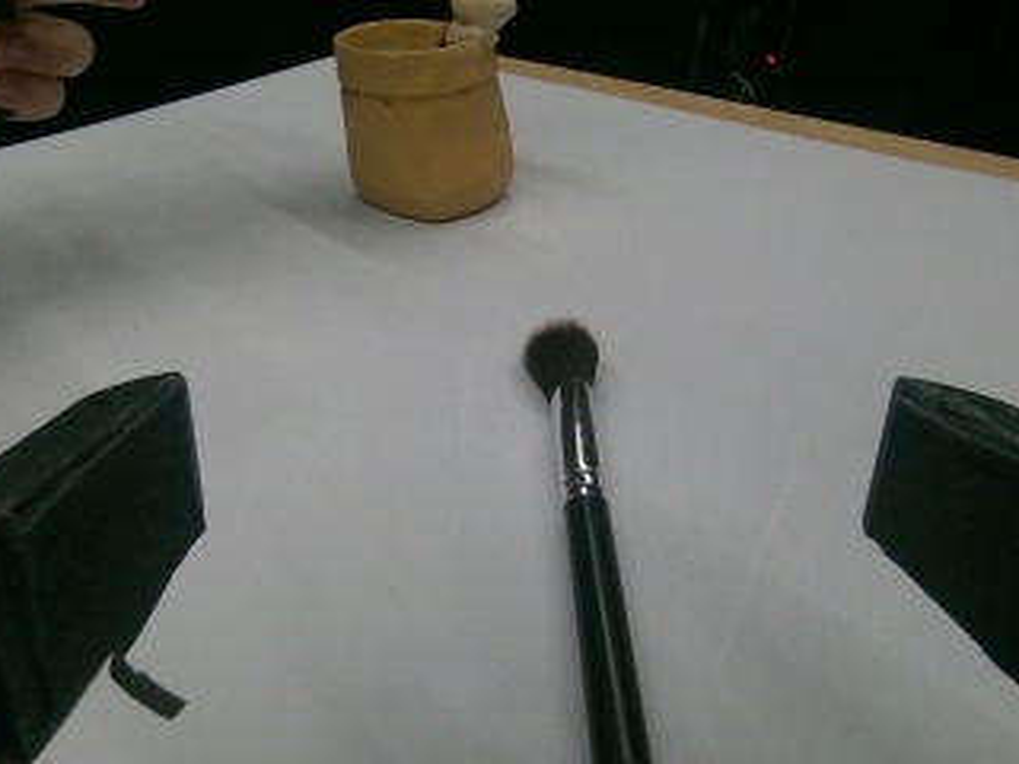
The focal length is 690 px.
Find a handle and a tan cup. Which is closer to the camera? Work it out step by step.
Handle: at (616, 717), depth ≈ 13.7 cm
Tan cup: at (425, 106), depth ≈ 30.6 cm
Depths: 13.7 < 30.6
Answer: handle
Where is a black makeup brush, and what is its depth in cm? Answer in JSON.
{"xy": [558, 351], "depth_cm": 22.5}
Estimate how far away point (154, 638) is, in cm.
16.8
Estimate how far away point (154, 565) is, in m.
0.078
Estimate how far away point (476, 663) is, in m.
0.159
